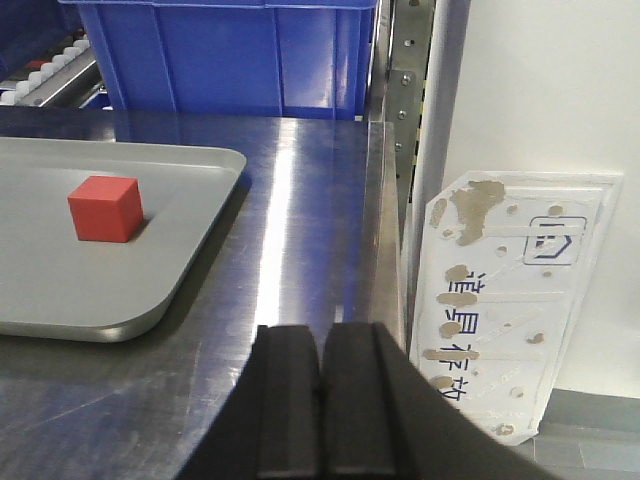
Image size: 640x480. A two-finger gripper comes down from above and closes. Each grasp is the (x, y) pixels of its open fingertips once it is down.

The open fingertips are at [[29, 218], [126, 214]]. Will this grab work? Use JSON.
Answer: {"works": false, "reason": "finger_hits_object"}

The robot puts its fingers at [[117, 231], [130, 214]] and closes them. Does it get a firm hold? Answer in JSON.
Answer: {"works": false, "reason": "too_narrow"}

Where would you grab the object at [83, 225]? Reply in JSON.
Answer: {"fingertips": [[61, 225], [157, 225]]}

